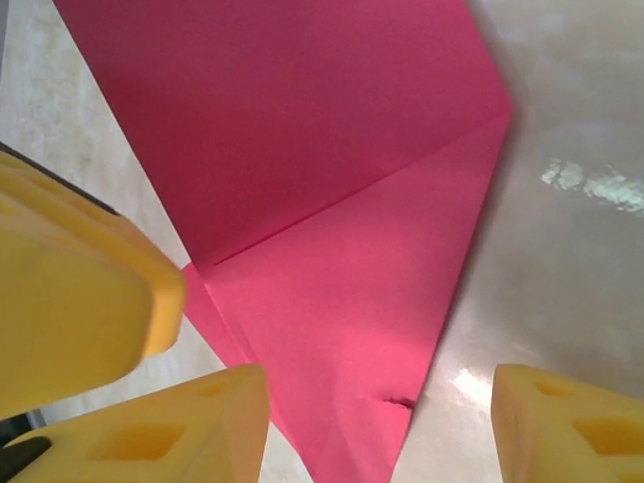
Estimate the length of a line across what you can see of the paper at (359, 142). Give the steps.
Physical span ~ 8.3 cm
Endpoints: (174, 224), (501, 80)
Span in pixels = sqrt((501 - 174)**2 + (224 - 80)**2) = 357 px
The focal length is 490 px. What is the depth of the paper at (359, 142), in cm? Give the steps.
Depth = focal length * physical span / span in pixels = 490 * 8.3 / 357 = 11.4 cm
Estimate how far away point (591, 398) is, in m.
0.074
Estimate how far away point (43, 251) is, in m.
0.063
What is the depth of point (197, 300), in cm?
12.9
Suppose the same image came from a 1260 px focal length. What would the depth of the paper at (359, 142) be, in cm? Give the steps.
Depth = focal length * physical span / span in pixels = 1260 * 8.3 / 357 = 29.3 cm
